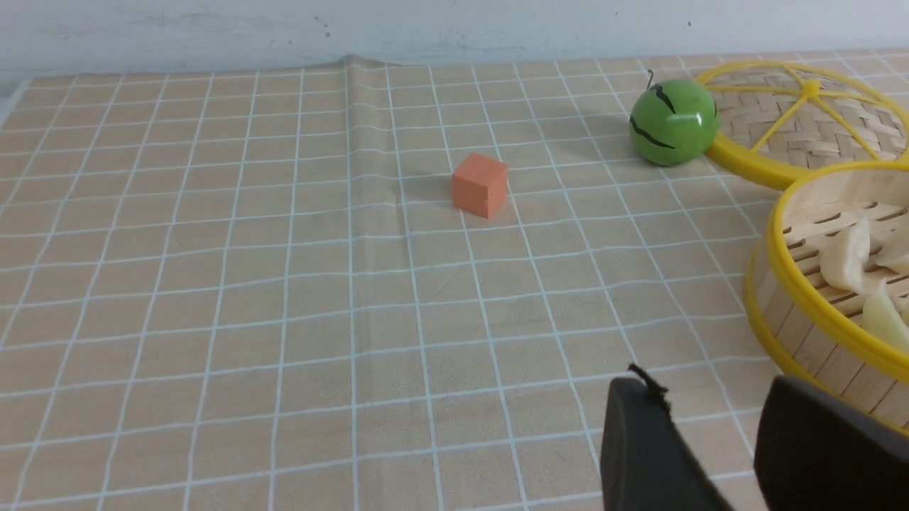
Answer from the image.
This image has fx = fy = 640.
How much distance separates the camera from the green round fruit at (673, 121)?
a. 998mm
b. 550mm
b
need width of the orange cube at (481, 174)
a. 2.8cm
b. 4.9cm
b
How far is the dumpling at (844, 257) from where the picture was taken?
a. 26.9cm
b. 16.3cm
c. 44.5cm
c
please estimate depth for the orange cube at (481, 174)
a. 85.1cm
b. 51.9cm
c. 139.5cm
b
